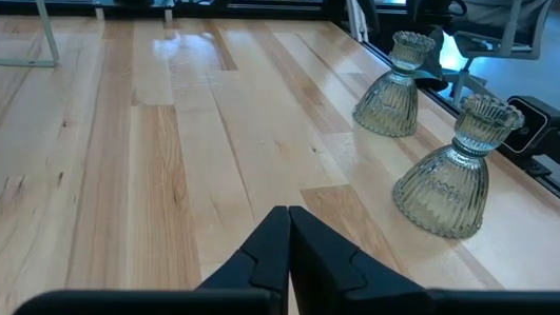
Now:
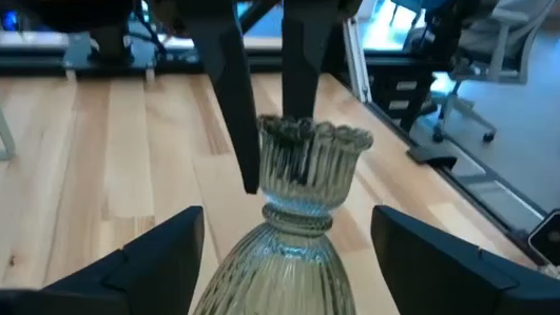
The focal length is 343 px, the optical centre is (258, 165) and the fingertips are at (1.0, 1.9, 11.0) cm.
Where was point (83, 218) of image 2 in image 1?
[117, 103]
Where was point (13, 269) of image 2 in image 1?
[65, 128]
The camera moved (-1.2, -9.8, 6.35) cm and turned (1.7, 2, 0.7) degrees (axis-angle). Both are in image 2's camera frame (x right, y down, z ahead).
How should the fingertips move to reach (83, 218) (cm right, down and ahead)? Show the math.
Same point in image 1: (117, 103)
Lens distortion: small
Without the rotation = (117, 103) rotated by (-1.7, -2, -0.7) degrees = (103, 114)
Parallax in y = 114 - 218 = -104 px
Pixels from centre = 114 - 165 = -51 px
Depth = (focal length * move down - pixels from centre * move ahead) / parallax = (343 * (-9.8) - (-51) * 6.35) / (-104) = (-3361.4 - (-323.85)) / (-104) = -3037.55 / (-104) = 29.2 cm
Right of the camera = (x - centre x) * depth / focal length = (83 - 258) * 29.2 / 343 = -14.9 cm
Down from the camera = (y - centre y) * depth / focal length = (218 - 165) * 29.2 / 343 = 4.5 cm
From the fingertips = (right, down, depth) - fingertips = (-14.9, 4.5, 29.2) - (1.0, 1.9, 11.0) = (-15.9, 2.6, 18.2) cm
If I closed now, would that point be between the fingertips? no
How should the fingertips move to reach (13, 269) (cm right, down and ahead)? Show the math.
Same point in image 1: (65, 128)
Lens distortion: small
Without the rotation = (65, 128) rotated by (-1.7, -2, -0.7) degrees = (49, 140)
Parallax in y = 140 - 269 = -129 px
Pixels from centre = 140 - 165 = -25 px
Depth = (focal length * move down - pixels from centre * move ahead) / parallax = (343 * (-9.8) - (-25) * 6.35) / (-129) = (-3361.4 - (-158.75)) / (-129) = -3202.65 / (-129) = 24.8 cm
Right of the camera: about -18.0 cm
Down from the camera: about 7.6 cm
From the fingertips = (right, down, depth) - fingertips = (-18.0, 7.6, 24.8) - (1.0, 1.9, 11.0) = (-19.0, 5.7, 13.8) cm
If I closed now, would that point be between the fingertips? no
